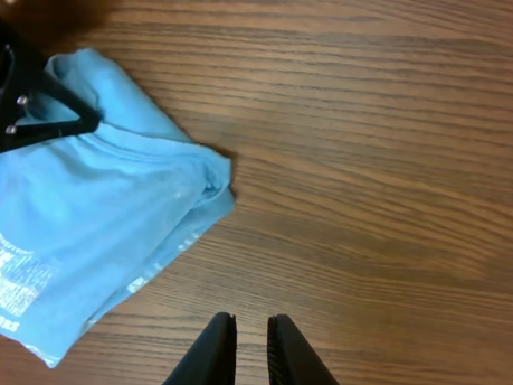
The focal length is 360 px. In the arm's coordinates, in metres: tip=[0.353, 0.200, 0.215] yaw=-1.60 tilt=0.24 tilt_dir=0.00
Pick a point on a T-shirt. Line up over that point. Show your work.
T-shirt: pixel (64, 246)
Going straight down, the gripper lands at: (254, 191)
Error right in the picture ≈ -0.157 m
Error up in the picture ≈ -0.044 m
Picture right, in the arm's axes = (cos(yaw), sin(yaw)) = (cos(-1.60), sin(-1.60)) = (-0.029, -1.000)
Picture up, in the arm's axes = (-sin(yaw), cos(yaw)) = (1.000, -0.029)
Move = error right * picture right + error up * picture up = -0.157 * (-0.029, -1.000) + (-0.044) * (1.000, -0.029) = (-0.039, 0.158) m
New position = tip + move = (0.353, 0.200) + (-0.039, 0.158) = (0.314, 0.358) m
Length of the move = sqrt((-0.039)^2 + 0.158^2) = 0.163 m
Lined up to begin with (within 0.02 m)? 0.163 >= 0.02, so no
